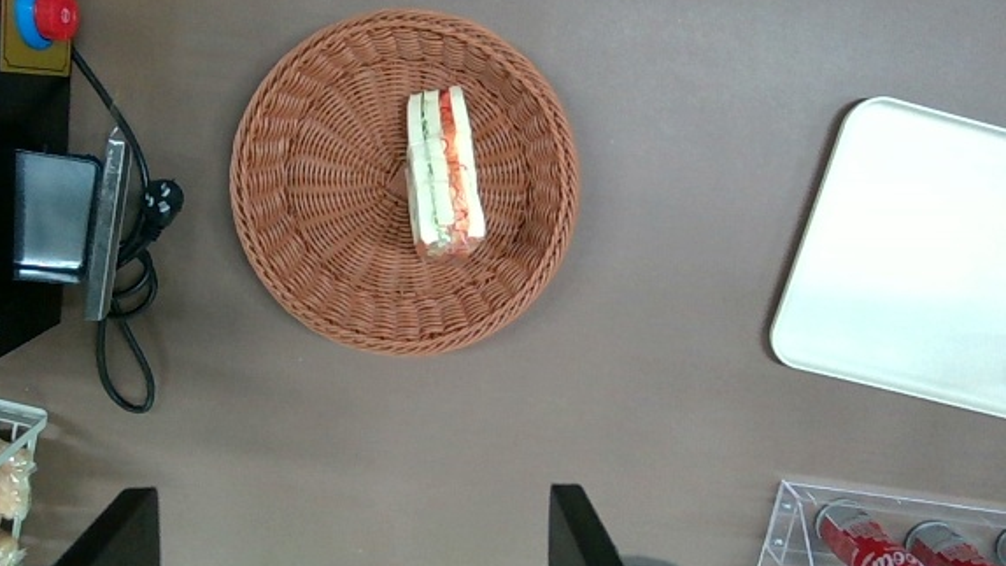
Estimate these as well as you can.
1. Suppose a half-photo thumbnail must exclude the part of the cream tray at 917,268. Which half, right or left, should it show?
left
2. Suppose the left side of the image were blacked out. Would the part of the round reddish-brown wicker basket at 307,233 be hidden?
yes
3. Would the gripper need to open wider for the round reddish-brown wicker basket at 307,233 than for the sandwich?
yes
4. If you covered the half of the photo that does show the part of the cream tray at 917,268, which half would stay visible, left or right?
left
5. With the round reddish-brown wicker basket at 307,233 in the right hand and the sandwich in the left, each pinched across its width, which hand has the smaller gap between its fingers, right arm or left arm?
left arm
